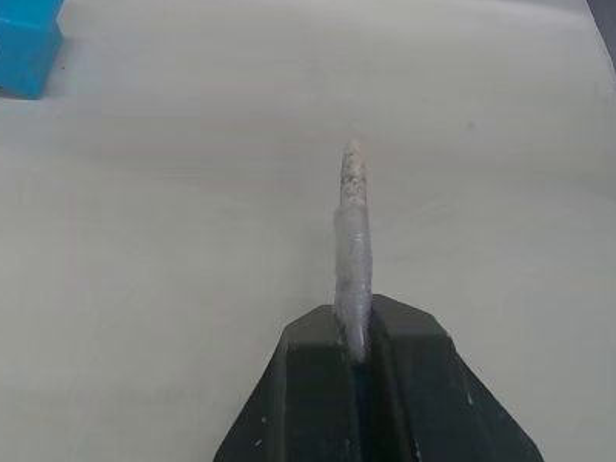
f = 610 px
Checking: how far is the spot at (207,241) from my camera right now (centimetres)?
Answer: 13.4 cm
At what distance from the camera does the spot at (82,321) appear (centimetres)?
Answer: 11.7 cm
Can you estimate how far the spot at (356,216) is from the spot at (207,241) (centimetres)?
Answer: 3.9 cm
I'm trying to figure out if the spot at (356,216) or the spot at (217,207) is closer to the camera. Which?
Answer: the spot at (356,216)
depth of the spot at (470,39)
Answer in centimetres.
Answer: 21.1 cm
Need the farther of the spot at (361,262) and the spot at (26,120) from the camera.
Answer: the spot at (26,120)
I need the actual distance from the spot at (82,321) to the spot at (361,262), not the on-screen one. Answer in centimetres.
Answer: 5.7 cm
Estimate the real-world distance between the spot at (26,120) and the spot at (217,207). Answer in centimetres.
Answer: 5.8 cm
